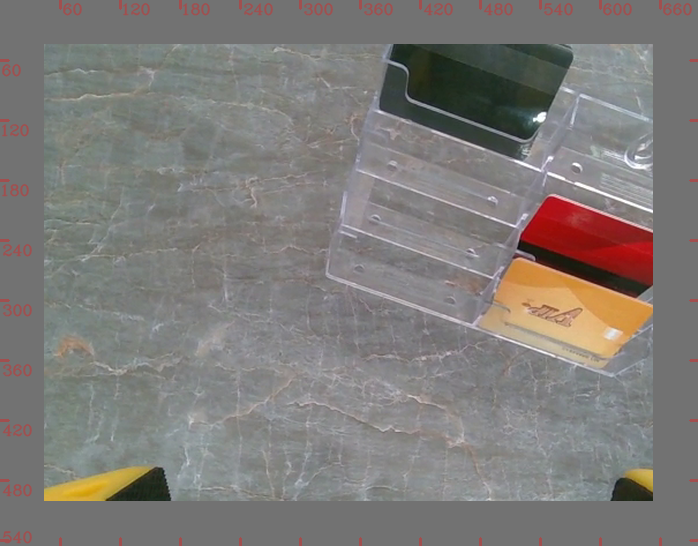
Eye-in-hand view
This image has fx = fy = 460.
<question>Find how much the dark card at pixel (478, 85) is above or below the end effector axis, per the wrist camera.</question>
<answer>0.081 m up.</answer>
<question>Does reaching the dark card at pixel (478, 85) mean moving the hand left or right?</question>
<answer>Right.</answer>
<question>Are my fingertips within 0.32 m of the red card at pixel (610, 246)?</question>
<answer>Yes.</answer>
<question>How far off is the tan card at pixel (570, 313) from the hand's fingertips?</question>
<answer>0.209 m.</answer>
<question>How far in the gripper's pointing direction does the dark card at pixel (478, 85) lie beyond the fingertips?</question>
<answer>0.189 m.</answer>
